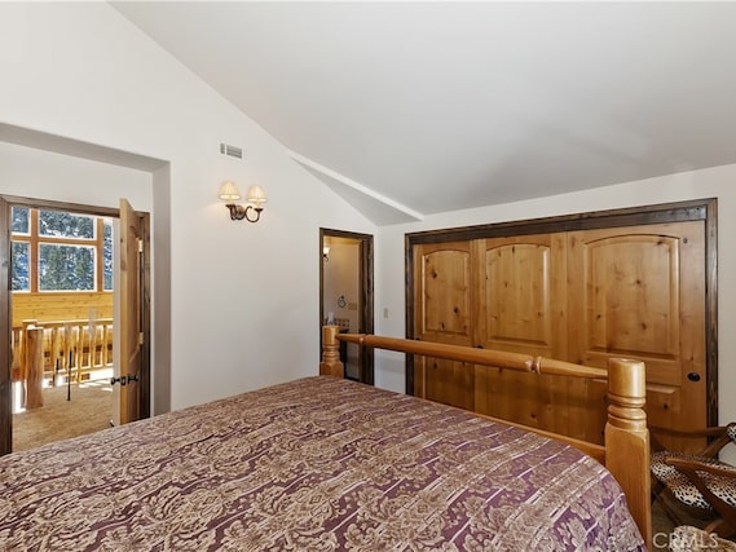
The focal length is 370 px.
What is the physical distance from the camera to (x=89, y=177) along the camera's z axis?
2722 mm

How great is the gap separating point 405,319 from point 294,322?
1267 millimetres

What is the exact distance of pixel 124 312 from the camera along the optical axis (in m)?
2.32

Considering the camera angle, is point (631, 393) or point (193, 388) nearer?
point (631, 393)

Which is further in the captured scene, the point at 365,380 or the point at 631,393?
the point at 365,380

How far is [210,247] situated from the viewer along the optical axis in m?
2.97

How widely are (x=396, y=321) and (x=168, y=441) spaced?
3.01m

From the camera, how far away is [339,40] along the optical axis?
2.17m

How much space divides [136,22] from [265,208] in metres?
1.56

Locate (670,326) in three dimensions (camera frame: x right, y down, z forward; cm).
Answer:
(204, 34, 253)

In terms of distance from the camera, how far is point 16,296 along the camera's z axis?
5437 millimetres

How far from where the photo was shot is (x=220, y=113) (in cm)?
305

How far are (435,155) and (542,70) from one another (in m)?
1.04

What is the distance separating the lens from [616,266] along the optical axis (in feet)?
9.03

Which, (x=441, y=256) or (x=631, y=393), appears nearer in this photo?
(x=631, y=393)

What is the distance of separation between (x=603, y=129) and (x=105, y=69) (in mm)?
3197

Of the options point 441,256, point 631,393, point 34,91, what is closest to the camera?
point 631,393

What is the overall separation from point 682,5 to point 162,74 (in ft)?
10.1

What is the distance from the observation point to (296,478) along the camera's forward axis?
43.8 inches

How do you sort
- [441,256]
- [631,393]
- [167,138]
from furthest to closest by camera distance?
[441,256] → [167,138] → [631,393]

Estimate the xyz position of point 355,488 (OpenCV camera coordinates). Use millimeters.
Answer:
(-38, 610, 1059)

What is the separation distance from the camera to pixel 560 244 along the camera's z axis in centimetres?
303

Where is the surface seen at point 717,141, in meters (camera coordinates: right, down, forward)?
(1.99, -0.77, 2.14)
